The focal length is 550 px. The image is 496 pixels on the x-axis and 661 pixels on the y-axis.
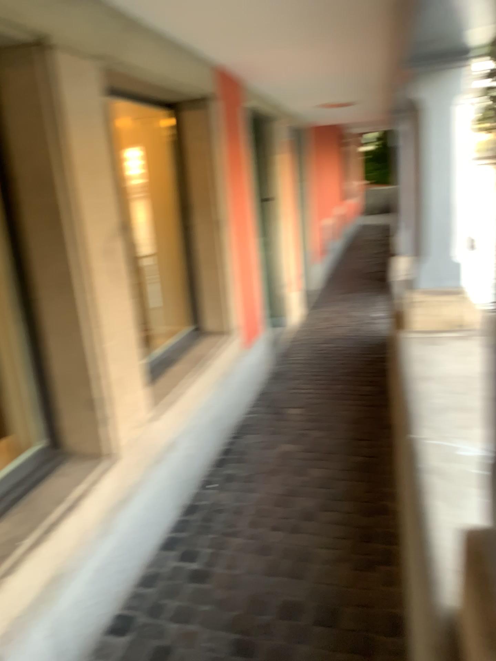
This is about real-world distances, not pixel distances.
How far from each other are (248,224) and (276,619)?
96.0 inches

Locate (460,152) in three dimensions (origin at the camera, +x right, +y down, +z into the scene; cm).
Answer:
(88, -73, 227)

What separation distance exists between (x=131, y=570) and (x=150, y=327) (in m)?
1.72

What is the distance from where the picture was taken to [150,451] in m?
2.19

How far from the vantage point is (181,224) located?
133 inches

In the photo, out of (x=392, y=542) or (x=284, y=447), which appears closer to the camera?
(x=392, y=542)

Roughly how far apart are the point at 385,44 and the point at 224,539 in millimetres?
2613

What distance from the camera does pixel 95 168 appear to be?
185 cm

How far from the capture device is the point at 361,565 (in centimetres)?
206

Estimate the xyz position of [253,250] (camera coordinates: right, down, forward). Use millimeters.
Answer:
(29, -536, 3752)

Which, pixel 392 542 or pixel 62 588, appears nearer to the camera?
pixel 62 588

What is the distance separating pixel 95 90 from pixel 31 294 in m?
0.73

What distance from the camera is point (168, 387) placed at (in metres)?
2.59

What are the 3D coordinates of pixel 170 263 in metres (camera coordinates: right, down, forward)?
(-0.50, -0.41, 3.47)

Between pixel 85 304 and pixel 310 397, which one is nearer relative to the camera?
pixel 85 304

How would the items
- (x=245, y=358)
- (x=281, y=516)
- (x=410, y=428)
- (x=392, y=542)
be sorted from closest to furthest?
1. (x=410, y=428)
2. (x=392, y=542)
3. (x=281, y=516)
4. (x=245, y=358)

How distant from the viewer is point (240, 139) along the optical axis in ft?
10.8

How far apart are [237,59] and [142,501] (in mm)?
2326

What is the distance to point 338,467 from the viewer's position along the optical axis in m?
2.74

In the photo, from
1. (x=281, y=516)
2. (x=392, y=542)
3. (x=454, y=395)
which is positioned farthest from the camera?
(x=281, y=516)

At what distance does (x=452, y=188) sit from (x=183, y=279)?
175cm

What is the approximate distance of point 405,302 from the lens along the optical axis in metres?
2.50

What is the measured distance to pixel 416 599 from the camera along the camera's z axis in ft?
3.48
